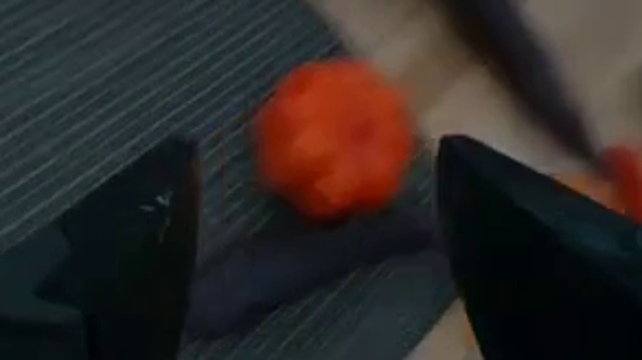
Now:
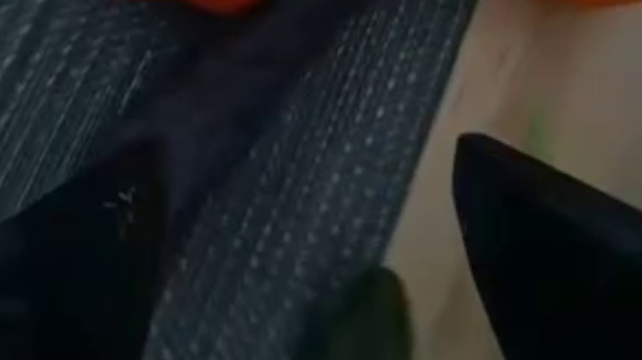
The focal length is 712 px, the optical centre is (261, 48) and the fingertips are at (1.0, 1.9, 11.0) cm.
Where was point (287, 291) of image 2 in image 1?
out of view
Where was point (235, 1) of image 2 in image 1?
[324, 209]
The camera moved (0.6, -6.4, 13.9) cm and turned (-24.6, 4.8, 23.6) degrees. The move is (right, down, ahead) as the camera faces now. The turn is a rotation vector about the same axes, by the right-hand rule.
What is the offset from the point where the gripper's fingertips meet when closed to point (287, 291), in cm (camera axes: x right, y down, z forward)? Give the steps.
Match in image 1: out of view, so can't triangulate
Depth ≈ 22.0 cm
Right of the camera = (x − centre x) × depth / focal length = (287 − 261) × 22.0 / 712 = 0.8 cm
Down from the camera = (y − centre y) × depth / focal length = (291 − 48) × 22.0 / 712 = 7.5 cm
From the fingertips = (right, down, depth) − fingertips = (0.8, 7.5, 22.0) − (1.0, 1.9, 11.0) = (-0.2, 5.6, 11.0) cm
If I closed now, would that point be between the fingertips? no
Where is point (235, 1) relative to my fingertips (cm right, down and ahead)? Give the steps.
Match in image 1: (324, 209)
Lens distortion: small
With the camera's turn undone = (324, 209) rotated by (24.6, -4.8, -23.6) degrees = (261, -120)
Parallax in y = -120 − 1 = -121 px
Pixels from centre = -120 − 48 = -168 px
Depth = (focal length × move down − pixels from centre × move ahead) / parallax = (712 × (-6.4) − (-168) × 13.9) / (-121) = (-4556.8 − (-2335.2)) / (-121) = -2221.6 / (-121) = 18.4 cm
Right of the camera = (x − centre x) × depth / focal length = (235 − 261) × 18.4 / 712 = -0.7 cm
Down from the camera = (y − centre y) × depth / focal length = (1 − 48) × 18.4 / 712 = -1.2 cm
From the fingertips = (right, down, depth) − fingertips = (-0.7, -1.2, 18.4) − (1.0, 1.9, 11.0) = (-1.7, -3.1, 7.4) cm
If I closed now, would that point be between the fingertips? no
